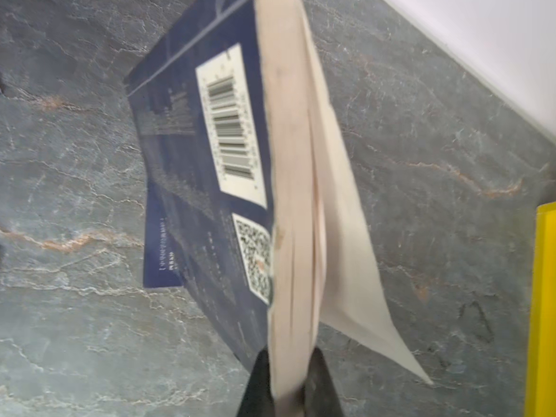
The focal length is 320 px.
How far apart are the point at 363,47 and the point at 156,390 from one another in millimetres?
396

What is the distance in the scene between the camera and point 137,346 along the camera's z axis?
25.1 centimetres

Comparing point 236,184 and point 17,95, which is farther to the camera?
point 17,95

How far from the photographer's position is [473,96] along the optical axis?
1.401 ft

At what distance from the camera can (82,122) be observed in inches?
10.70

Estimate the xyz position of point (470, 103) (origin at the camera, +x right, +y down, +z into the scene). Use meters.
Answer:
(0.261, -0.135, 0.421)

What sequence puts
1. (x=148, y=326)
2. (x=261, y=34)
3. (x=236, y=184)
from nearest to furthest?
1. (x=261, y=34)
2. (x=236, y=184)
3. (x=148, y=326)

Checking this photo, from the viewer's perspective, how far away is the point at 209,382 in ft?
0.855

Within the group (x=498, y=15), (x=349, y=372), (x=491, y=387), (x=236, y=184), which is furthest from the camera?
(x=498, y=15)

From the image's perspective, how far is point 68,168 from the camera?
0.857 ft

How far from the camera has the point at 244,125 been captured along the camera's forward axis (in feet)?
0.237

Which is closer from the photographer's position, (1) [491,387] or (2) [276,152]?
(2) [276,152]

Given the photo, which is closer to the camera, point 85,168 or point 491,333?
point 85,168

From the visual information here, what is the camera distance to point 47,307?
0.240 m

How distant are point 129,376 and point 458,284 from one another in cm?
32.4

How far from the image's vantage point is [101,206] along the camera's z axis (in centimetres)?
26.2

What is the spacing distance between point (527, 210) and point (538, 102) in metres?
0.166

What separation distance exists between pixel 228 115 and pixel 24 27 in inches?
12.31

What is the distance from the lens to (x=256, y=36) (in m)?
0.060

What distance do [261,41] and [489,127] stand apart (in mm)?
470

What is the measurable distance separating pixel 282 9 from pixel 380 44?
396mm

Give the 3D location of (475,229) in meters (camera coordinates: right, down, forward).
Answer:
(0.233, 0.022, 0.374)

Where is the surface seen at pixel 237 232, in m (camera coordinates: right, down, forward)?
(-0.012, 0.006, 0.094)
